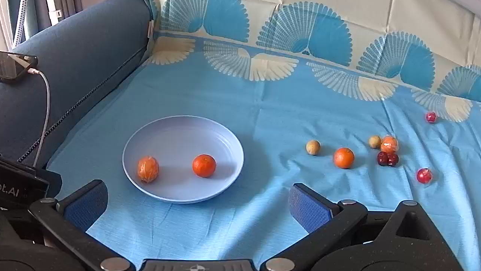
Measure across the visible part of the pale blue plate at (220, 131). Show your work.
True size ≈ 19.6 cm
Edge pixels: (121, 159), (244, 159)
Size in pixels = 244 − 121 = 123 px
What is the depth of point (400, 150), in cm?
46.6
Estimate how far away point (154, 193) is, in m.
0.41
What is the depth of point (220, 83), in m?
0.67
